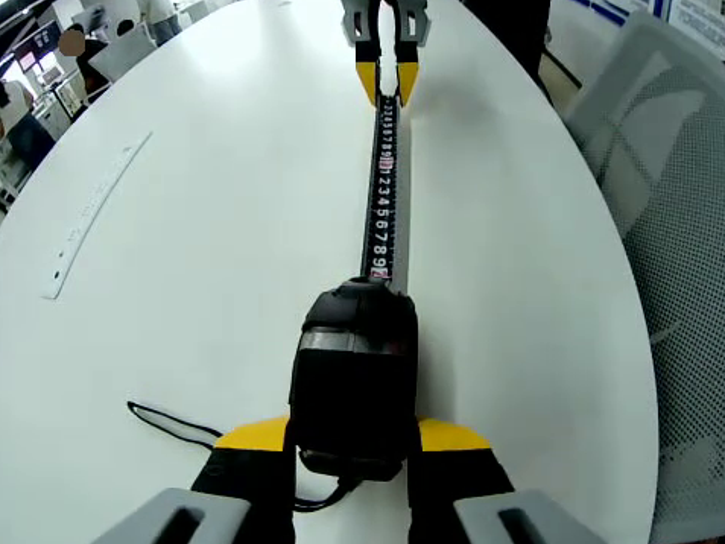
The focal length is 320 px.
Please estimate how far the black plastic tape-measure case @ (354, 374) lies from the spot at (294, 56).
54.7 cm
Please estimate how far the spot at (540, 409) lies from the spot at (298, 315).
16.2 cm
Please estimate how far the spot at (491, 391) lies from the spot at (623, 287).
13.6 cm
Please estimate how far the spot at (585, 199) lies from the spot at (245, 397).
30.7 cm
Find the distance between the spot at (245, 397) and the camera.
17.9 cm
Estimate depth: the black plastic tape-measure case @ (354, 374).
9.7 cm
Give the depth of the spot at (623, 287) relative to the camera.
18.3 cm
